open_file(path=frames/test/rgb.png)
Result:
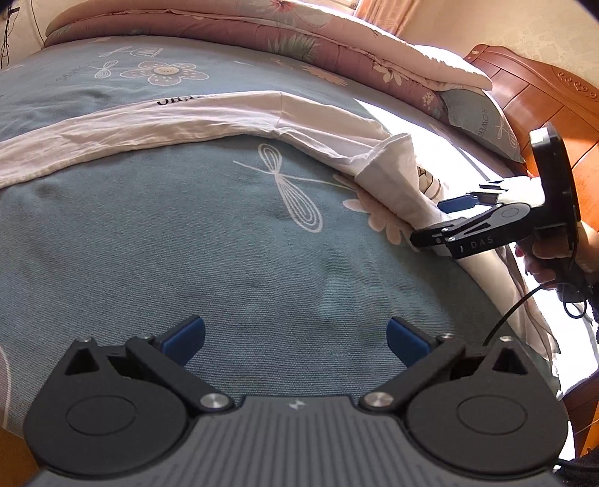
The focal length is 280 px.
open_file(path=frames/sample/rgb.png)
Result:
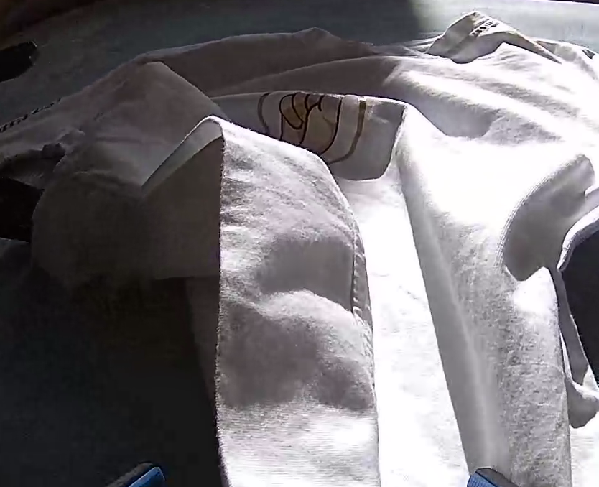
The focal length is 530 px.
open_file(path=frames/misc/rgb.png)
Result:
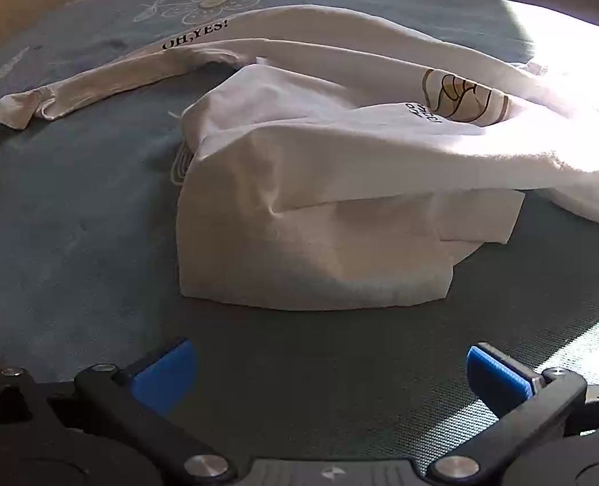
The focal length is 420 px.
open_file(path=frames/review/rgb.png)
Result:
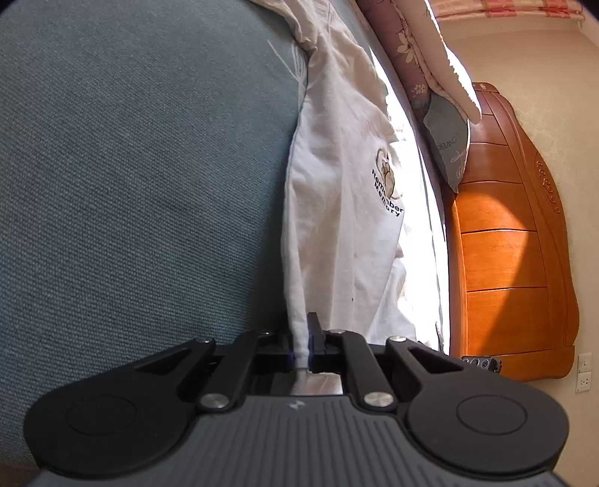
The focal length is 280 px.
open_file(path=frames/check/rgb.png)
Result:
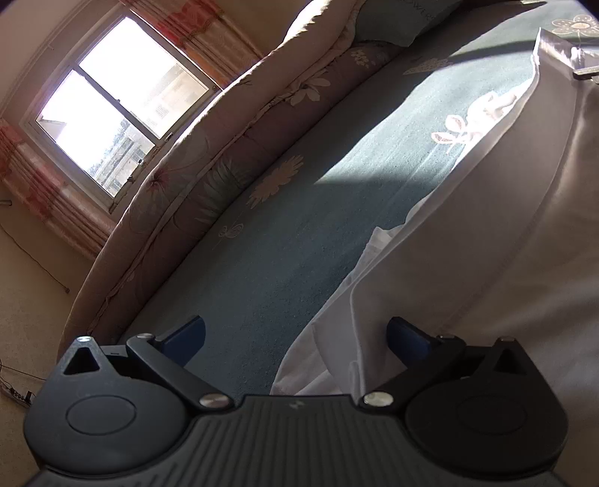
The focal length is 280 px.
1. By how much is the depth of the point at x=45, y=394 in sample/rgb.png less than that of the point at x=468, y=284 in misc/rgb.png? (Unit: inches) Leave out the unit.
1.2
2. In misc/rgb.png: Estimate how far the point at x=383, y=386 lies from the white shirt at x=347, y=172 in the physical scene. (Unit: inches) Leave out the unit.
4.4
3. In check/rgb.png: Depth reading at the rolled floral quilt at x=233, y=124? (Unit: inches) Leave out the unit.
25.2
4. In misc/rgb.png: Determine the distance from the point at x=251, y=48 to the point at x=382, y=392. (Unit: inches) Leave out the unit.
14.4
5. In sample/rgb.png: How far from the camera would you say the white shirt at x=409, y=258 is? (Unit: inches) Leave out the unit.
8.5
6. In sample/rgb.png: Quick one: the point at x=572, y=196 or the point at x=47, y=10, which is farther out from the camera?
point at x=47, y=10
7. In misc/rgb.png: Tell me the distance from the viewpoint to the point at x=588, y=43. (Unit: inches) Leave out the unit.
16.2
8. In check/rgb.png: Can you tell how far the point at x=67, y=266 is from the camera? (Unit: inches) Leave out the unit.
66.8
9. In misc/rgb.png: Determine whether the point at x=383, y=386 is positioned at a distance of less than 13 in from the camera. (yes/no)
yes
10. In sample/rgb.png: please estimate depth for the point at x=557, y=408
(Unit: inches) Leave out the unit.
5.4
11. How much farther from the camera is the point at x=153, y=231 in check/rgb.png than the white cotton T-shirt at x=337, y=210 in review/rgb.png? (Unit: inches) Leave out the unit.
20.1
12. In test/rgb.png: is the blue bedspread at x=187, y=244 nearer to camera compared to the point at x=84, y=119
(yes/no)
yes
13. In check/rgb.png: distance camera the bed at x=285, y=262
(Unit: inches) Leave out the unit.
12.8
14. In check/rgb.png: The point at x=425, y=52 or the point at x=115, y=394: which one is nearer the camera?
point at x=115, y=394
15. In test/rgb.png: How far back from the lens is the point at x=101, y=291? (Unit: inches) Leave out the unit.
5.7
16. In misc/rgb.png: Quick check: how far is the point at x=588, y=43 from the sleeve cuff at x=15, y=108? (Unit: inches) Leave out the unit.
29.5
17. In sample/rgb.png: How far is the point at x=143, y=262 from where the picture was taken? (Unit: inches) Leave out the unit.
9.0
